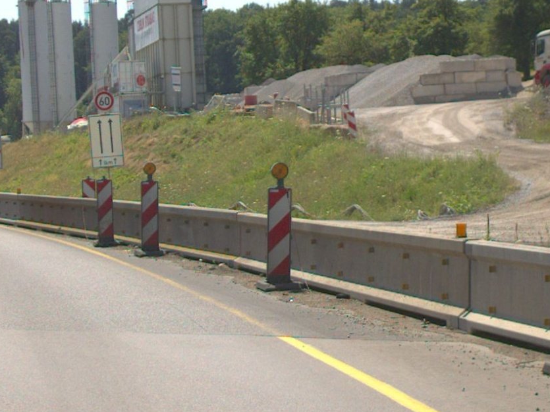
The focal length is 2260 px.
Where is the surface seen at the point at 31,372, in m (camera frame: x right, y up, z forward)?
(-1.82, -1.23, 16.83)

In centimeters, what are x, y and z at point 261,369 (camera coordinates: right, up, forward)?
(-10, -122, 1693)

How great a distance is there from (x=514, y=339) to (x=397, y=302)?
3754mm

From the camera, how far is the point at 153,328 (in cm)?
2105

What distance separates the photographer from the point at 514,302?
1924 centimetres

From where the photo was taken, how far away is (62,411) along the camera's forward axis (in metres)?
14.3

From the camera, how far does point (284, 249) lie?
26.2 m

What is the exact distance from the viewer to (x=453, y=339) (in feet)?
63.5

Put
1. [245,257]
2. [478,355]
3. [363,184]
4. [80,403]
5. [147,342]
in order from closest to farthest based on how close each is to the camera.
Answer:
[80,403]
[478,355]
[147,342]
[245,257]
[363,184]

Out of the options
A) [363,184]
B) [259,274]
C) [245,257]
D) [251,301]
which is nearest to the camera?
[251,301]

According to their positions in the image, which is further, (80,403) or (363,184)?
(363,184)

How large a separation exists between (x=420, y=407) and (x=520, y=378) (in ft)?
6.31

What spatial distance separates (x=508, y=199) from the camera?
5702cm

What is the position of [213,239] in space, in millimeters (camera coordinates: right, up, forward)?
(-957, -522, 35088)

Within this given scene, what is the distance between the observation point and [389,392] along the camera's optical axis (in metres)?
15.0

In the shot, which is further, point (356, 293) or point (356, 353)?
point (356, 293)

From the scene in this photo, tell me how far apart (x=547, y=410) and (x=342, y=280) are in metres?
11.7

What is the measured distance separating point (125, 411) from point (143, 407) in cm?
14

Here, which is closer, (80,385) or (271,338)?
(80,385)

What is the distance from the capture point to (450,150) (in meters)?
75.0

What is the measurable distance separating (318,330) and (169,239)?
15703 millimetres

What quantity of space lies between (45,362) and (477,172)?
45.2 m

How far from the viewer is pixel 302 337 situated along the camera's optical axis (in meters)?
20.1
